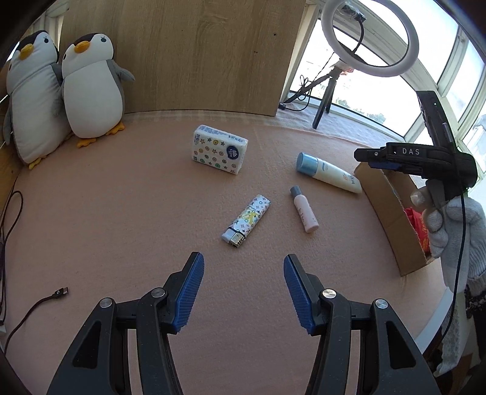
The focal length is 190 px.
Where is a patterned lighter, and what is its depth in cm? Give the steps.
Location: (247, 220)
Opposite edges: (240, 214), (254, 226)
Apparent span = sqrt((254 - 240)^2 + (226 - 214)^2) = 18 px
Real span: about 2.2 cm
Depth = focal length * real span / apparent span = 190 * 2.2 / 18 = 23.2 cm
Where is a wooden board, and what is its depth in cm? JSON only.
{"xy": [191, 54], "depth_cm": 27.0}
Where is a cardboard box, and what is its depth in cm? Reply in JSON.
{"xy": [380, 185], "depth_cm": 28.9}
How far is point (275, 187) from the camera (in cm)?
28.1
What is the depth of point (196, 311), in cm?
16.3
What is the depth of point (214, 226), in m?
0.222
